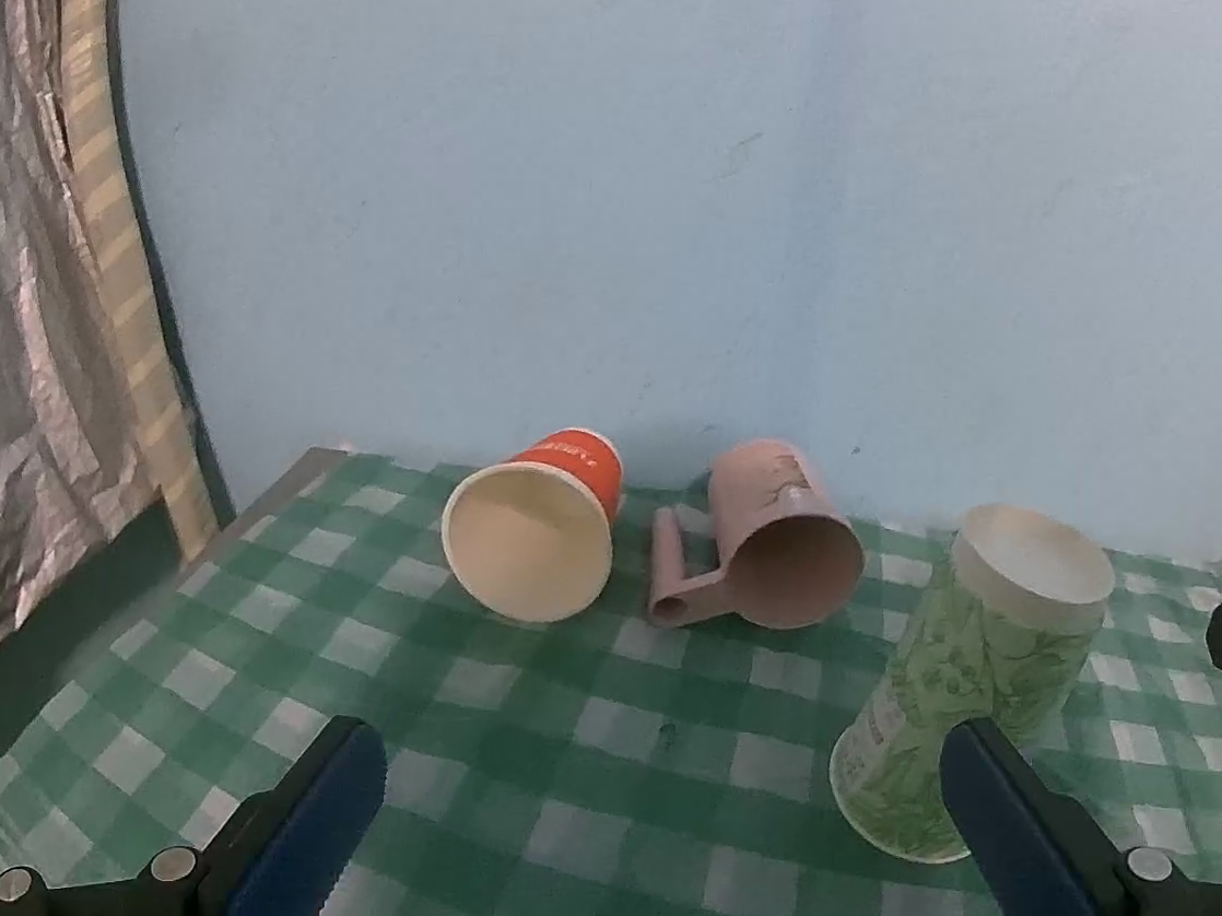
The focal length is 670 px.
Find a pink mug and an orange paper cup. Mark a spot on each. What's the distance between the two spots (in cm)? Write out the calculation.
Pink mug: at (787, 570), depth ≈ 35.7 cm
Orange paper cup: at (527, 535), depth ≈ 33.7 cm
Offset across the image ≈ 13.7 cm
Depth offset = 35.7 - 33.7 = 2.0 cm
Total distance = √(offset across the image² + depth offset²) = √(13.7² + 2.0²) = 13.8 cm
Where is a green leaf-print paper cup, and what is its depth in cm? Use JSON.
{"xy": [1000, 634], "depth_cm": 18.5}
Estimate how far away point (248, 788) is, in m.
0.232
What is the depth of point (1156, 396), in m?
0.377
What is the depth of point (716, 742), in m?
0.286
